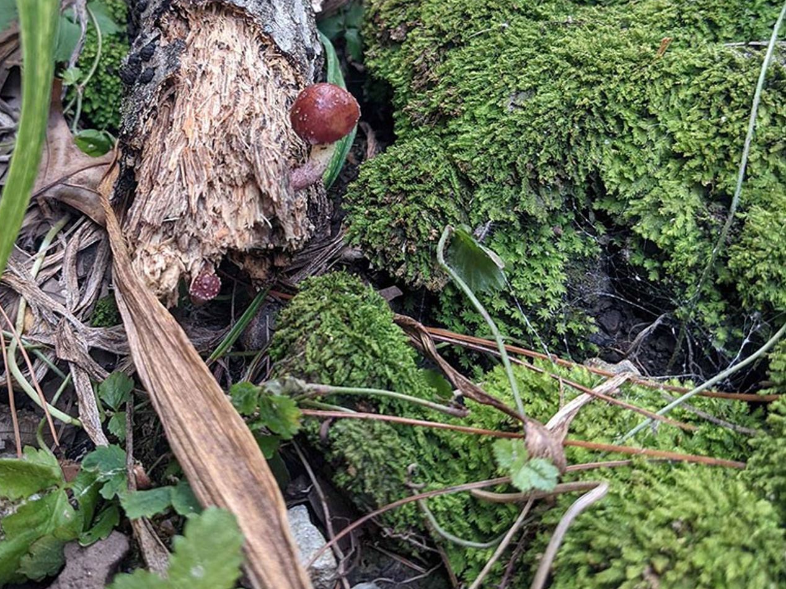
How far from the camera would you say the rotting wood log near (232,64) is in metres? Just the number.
0.385

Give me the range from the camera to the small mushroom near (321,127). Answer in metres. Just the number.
0.378

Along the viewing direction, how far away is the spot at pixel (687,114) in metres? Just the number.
0.391

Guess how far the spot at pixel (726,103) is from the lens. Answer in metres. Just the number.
0.391

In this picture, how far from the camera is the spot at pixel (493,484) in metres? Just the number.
0.333

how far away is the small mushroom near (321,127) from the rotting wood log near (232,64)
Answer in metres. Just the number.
0.041

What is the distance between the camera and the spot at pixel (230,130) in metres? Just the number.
0.372

